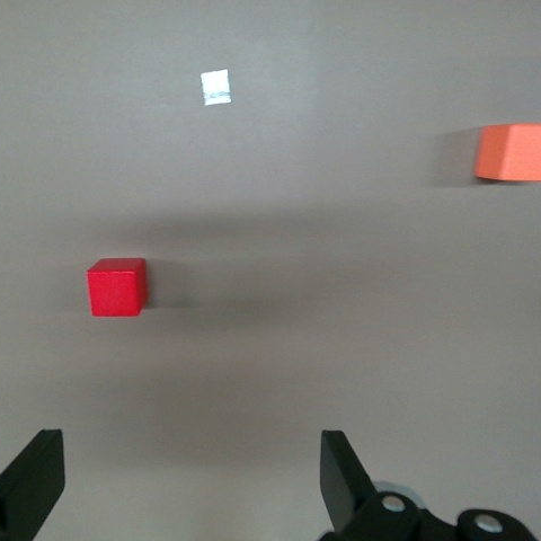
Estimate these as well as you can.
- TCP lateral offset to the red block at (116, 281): left 3.6in
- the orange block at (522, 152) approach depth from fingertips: 9.3in
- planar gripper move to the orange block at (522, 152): right 11.0in, then up 6.0in
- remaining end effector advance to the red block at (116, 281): 10.4in
